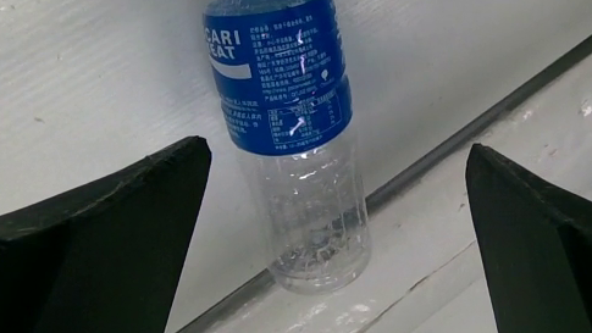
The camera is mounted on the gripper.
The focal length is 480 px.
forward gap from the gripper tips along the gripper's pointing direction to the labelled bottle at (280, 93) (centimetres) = 5
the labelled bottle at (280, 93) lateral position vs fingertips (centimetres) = left: 3
